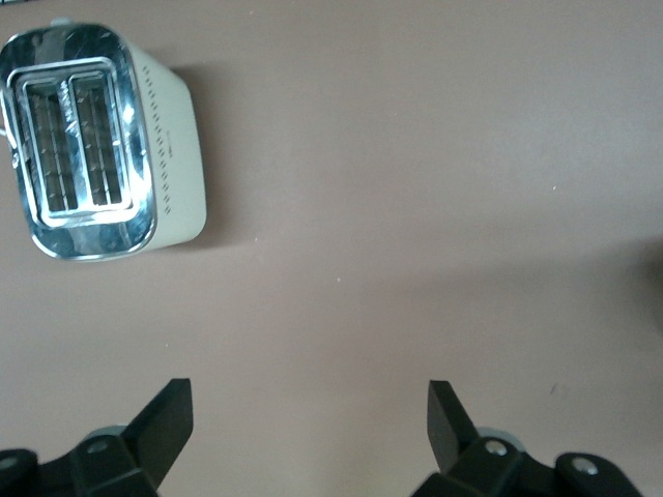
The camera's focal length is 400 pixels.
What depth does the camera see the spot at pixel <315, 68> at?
Roughly 572 millimetres from the viewpoint.
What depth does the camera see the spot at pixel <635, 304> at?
Roughly 588 millimetres from the viewpoint.
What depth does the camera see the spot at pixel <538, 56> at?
Roughly 555 millimetres from the viewpoint.
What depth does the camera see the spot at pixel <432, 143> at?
Roughly 576 millimetres from the viewpoint.
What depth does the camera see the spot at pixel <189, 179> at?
Roughly 526 millimetres from the viewpoint.
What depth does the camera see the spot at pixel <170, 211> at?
Roughly 471 millimetres from the viewpoint.
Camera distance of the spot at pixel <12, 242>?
The camera is 627 millimetres from the spot at pixel <12, 242>.
